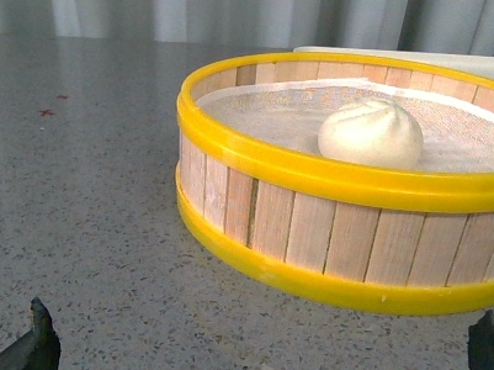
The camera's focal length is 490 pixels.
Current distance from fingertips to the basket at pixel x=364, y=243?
116 millimeters in a straight line.
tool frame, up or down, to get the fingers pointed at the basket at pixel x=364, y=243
It's down in the gripper's frame.
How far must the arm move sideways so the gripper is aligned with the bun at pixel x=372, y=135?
Estimate: 76 millimeters right.
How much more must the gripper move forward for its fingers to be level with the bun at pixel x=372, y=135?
178 millimeters.
